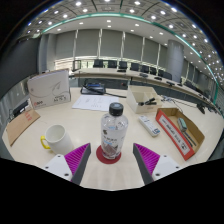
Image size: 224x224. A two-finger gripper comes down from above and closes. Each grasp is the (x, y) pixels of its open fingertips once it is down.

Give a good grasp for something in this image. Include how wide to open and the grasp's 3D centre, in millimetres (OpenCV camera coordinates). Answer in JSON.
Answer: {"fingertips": [[96, 119], [134, 119]], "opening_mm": 84, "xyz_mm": [7, 18, 187]}

